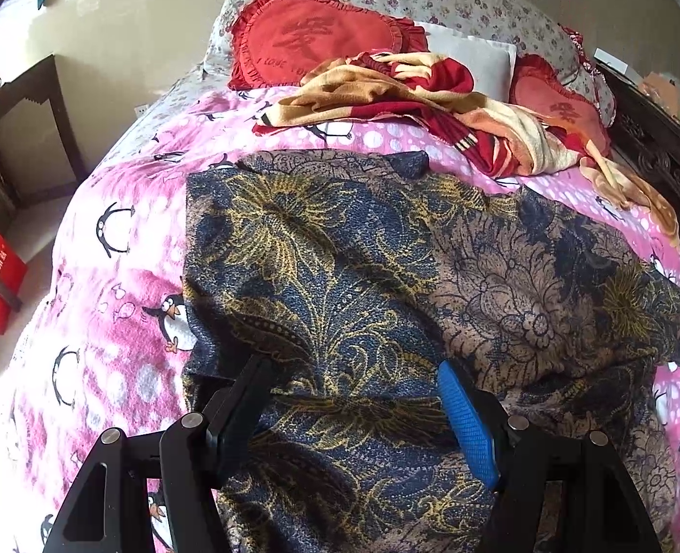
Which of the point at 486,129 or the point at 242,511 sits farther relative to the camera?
the point at 486,129

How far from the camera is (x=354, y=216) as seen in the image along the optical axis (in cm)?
19.1

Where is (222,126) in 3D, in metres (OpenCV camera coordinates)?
(-0.163, -0.207, 0.355)

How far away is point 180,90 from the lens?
55.2 centimetres

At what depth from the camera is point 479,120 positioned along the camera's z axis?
28.9 centimetres

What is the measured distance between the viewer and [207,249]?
0.586 feet

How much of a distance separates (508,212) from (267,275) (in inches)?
7.39

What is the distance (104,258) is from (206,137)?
21.4 cm

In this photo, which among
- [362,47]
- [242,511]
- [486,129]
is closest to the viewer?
[242,511]

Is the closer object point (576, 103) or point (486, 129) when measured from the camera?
point (486, 129)

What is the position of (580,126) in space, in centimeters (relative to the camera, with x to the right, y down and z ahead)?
(69.5, -45.6, 58.7)

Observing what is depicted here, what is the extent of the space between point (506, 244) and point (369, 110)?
7.26 inches

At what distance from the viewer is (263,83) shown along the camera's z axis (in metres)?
0.512

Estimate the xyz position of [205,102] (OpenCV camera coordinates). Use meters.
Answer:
(-0.235, -0.301, 0.419)

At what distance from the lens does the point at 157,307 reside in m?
0.186

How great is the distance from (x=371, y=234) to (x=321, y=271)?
42 mm

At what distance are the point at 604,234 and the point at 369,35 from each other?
0.580 m

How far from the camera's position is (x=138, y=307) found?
0.595ft

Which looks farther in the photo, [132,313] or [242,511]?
[132,313]

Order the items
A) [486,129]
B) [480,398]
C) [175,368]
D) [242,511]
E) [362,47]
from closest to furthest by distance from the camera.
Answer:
[480,398] < [242,511] < [175,368] < [486,129] < [362,47]

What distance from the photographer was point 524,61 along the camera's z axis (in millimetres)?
577

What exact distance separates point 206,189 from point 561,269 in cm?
27.3

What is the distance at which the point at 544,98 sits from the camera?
1.946 ft
